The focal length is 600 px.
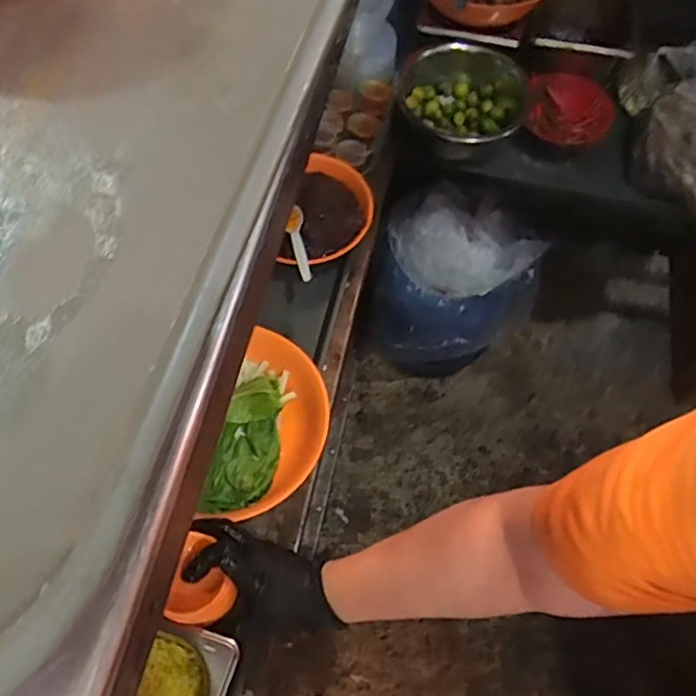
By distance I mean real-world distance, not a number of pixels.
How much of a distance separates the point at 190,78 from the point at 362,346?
42.00 inches

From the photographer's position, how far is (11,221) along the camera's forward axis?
7.29 inches

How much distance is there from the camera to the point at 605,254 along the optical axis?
1357 millimetres

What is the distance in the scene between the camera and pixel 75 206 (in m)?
0.189

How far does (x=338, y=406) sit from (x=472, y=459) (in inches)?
11.25

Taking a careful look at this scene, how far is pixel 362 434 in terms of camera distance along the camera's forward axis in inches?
48.09

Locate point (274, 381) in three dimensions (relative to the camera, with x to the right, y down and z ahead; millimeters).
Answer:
(-82, 38, 675)

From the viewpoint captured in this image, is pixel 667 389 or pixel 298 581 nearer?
pixel 298 581

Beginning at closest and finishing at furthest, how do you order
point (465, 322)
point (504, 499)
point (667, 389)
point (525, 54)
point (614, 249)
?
point (504, 499), point (525, 54), point (465, 322), point (667, 389), point (614, 249)

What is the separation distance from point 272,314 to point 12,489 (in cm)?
60.0

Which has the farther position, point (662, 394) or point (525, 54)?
point (662, 394)

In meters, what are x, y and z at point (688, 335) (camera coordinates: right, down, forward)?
(0.751, -0.028, 1.323)

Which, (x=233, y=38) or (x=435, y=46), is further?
(x=435, y=46)

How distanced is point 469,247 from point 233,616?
734 millimetres

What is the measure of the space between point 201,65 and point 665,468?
0.938 feet

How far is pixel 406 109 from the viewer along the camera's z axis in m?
0.901

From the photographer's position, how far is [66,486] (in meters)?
0.153

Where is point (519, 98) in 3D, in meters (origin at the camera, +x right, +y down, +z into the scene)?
(0.269, -0.390, 0.944)

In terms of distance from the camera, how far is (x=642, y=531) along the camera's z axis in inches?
12.21

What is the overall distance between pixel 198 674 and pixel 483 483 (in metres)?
0.713

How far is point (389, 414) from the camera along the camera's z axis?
1248 mm

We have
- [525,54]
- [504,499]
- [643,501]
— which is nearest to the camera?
[643,501]

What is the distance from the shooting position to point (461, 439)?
121.9 cm
